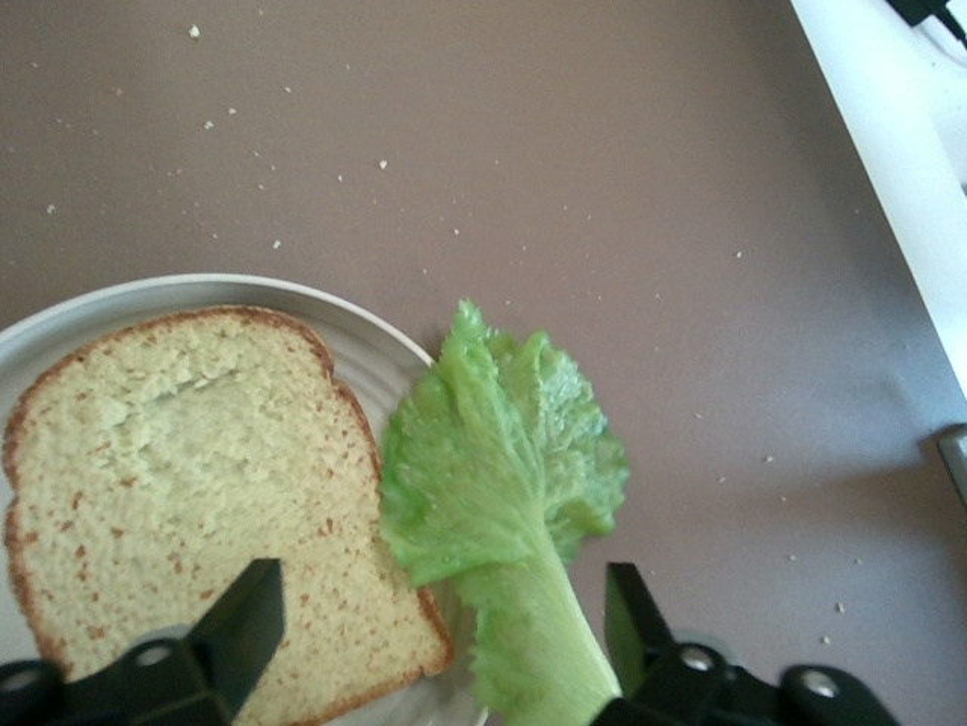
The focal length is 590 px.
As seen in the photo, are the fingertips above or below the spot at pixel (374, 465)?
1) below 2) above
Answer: 1)
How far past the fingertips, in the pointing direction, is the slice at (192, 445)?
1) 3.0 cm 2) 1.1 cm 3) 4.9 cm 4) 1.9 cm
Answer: 1)
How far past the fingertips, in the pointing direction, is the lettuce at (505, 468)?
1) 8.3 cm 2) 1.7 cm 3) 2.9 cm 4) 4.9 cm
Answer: 4)
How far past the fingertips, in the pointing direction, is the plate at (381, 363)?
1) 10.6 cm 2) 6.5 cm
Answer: 2)
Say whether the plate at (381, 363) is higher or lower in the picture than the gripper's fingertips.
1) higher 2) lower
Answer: 1)
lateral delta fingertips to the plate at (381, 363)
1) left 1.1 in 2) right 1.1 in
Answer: 1)
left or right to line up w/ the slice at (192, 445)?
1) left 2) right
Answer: 1)
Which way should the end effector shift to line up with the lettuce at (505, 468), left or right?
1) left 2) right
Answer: 2)
